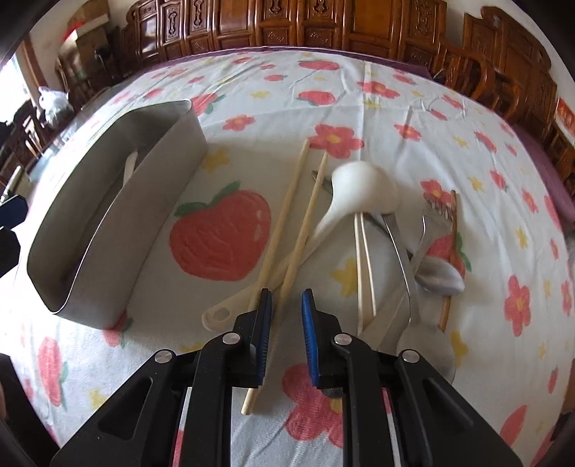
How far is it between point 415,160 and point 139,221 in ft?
0.810

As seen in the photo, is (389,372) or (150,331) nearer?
(389,372)

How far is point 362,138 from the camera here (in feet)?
0.643

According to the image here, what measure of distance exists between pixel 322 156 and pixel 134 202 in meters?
0.156

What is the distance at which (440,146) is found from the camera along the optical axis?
0.195 meters

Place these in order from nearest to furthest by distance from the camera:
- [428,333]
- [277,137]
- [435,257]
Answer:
1. [428,333]
2. [435,257]
3. [277,137]

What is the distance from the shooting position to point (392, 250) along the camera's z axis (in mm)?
140

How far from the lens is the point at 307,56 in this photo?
0.345 metres

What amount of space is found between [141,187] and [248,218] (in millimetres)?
82

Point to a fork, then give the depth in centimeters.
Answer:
(427, 223), 13.0 centimeters

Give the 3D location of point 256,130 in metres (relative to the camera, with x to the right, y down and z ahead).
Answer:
(-0.031, -0.116, 0.208)

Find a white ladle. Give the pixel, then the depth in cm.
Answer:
[363, 190], 13.6 cm

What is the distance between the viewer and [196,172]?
0.604 feet

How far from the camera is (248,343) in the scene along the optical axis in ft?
0.257

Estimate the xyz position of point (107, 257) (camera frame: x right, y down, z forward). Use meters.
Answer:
(-0.112, 0.009, 0.106)

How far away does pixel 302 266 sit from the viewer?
5.46 inches

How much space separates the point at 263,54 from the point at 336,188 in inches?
18.00

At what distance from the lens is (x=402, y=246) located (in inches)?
5.35
